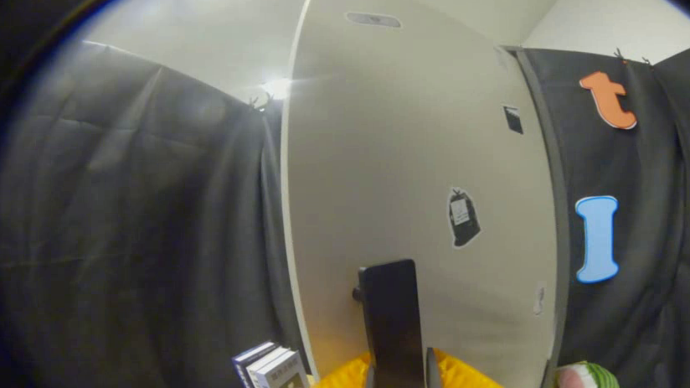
Q1. Measure how far the spot at pixel column 594, row 346 and the spot at pixel column 221, row 219 are from each other. I need it in cm.
A1. 135.1

Q2. I'd like the distance from the camera to the spot at pixel column 628, row 158. I need it in cm.
A2. 48.1

Q3. Is the distance from the camera to the spot at pixel column 221, row 219 smaller than the distance from the camera to the spot at pixel column 614, row 176? True or false?
A3. False.

Q4. Report the depth value at the spot at pixel column 594, row 346. I need it in cm.
A4. 44.8

Q5. Give the depth of the spot at pixel column 218, row 172 relative to the camera. I need it in cm.
A5. 92.4

Q6. In terms of distance from the camera, does the spot at pixel column 599, row 374 exceed the spot at pixel column 587, row 75? True or false?
A6. False.

